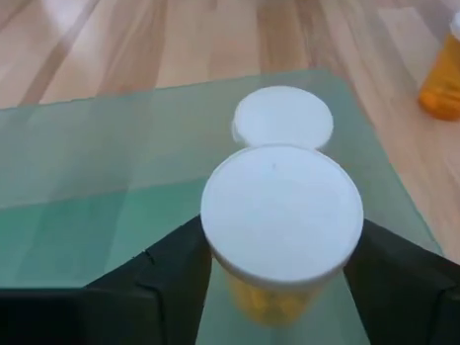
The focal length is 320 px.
(1) how far is the hand from the white cap at (282, 208) at the finger tips
Round it.
Solution: around 3 cm
